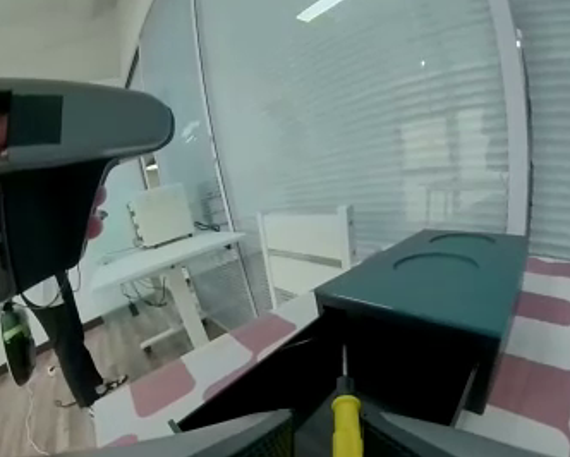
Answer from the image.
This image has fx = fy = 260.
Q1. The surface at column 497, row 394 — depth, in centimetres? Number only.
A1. 11.2

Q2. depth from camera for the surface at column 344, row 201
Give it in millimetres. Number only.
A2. 648

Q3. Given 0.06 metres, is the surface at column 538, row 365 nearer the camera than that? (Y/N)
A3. N

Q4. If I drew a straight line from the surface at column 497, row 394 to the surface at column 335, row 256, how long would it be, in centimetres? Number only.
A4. 43.1

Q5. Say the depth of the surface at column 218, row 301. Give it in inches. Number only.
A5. 61.4

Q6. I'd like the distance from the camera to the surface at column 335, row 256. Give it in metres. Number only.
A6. 0.539

